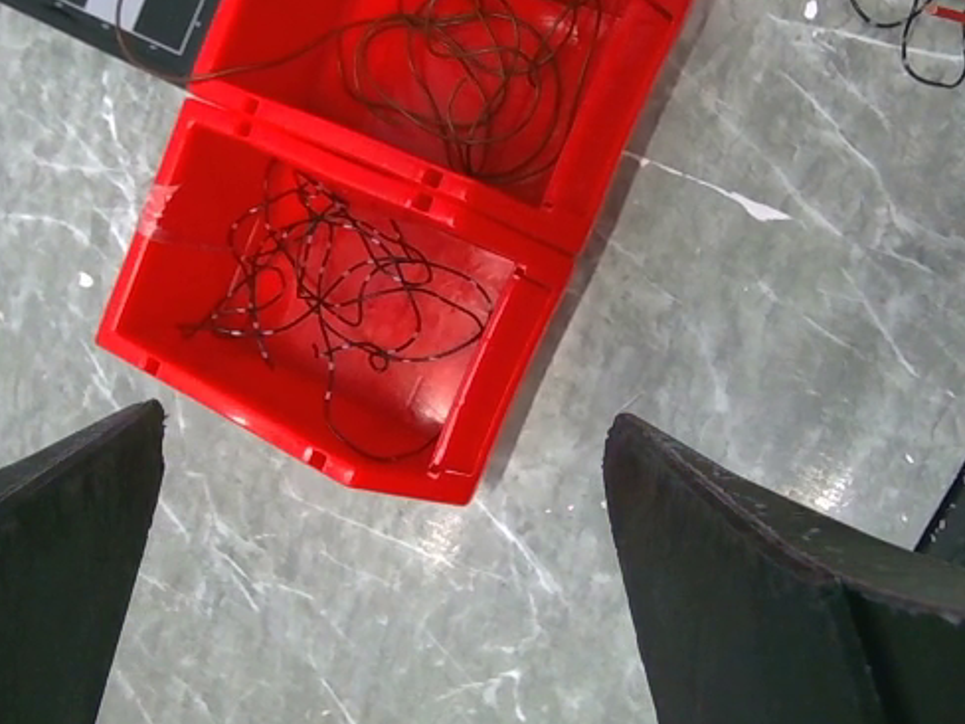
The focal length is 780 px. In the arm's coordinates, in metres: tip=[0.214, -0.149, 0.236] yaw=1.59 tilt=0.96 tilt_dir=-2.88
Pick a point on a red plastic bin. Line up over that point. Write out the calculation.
Red plastic bin: at (180, 281)
Going straight down, the gripper lands at: (560, 394)
Offset right in the picture ≈ -0.171 m
Offset up in the picture ≈ 0.050 m
Picture right, in the arm's axes = (cos(yaw), sin(yaw)) = (cos(1.59), sin(1.59)) = (-0.019, 1.000)
Picture up, in the arm's axes = (-sin(yaw), cos(yaw)) = (-1.000, -0.019)
Move = offset right · picture right + offset up · picture up = -0.171 · (-0.019, 1.000) + 0.050 · (-1.000, -0.019) = (-0.047, -0.172) m
Goal = tip + move = (0.214, -0.149) + (-0.047, -0.172) = (0.167, -0.321) m
Length of the move = √((-0.047)² + (-0.172)²) = 0.178 m
Lined up to begin with (within 0.02 m)? 0.178 ≥ 0.02, so no
